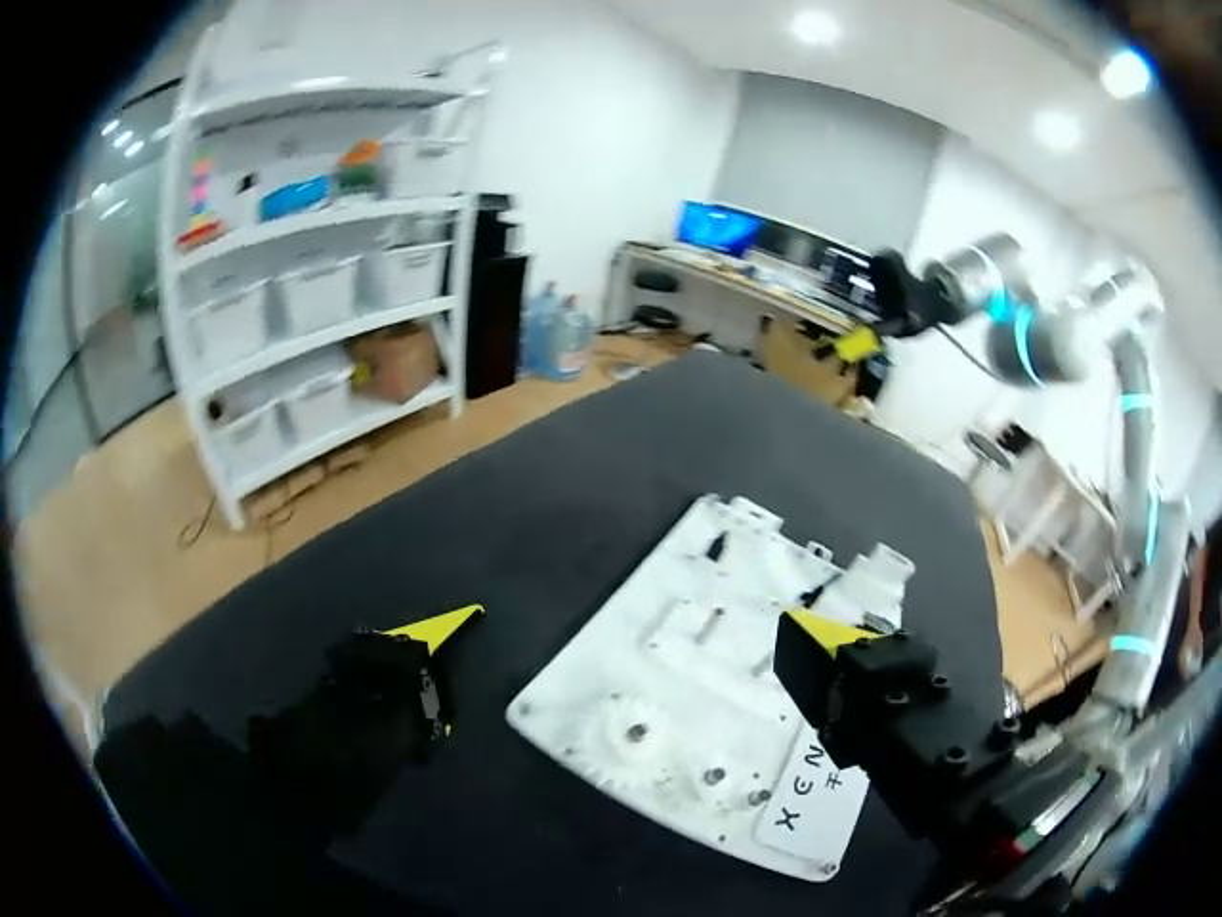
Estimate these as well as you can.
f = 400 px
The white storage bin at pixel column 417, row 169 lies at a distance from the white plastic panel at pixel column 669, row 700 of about 1567 mm.
